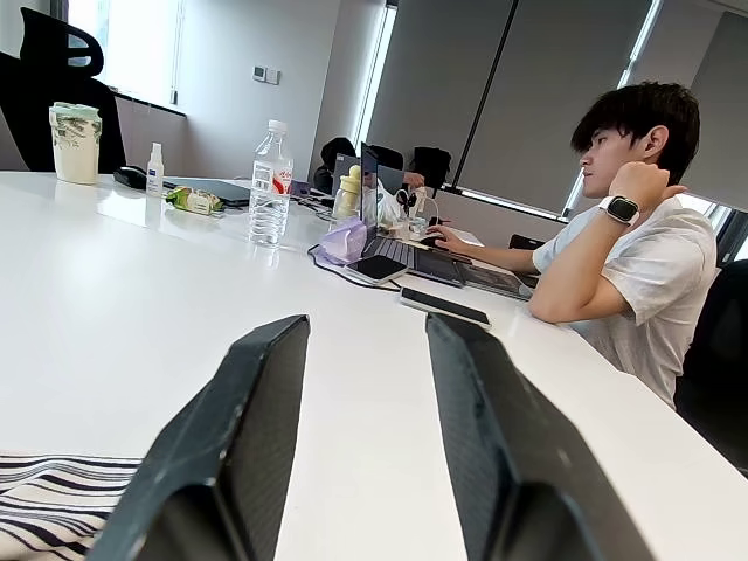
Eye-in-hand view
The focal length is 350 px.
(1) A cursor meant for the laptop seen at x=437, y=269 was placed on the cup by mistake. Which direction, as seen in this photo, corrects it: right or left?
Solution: Right
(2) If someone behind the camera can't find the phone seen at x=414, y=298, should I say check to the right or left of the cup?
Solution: Right
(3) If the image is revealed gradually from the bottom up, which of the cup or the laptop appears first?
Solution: The laptop
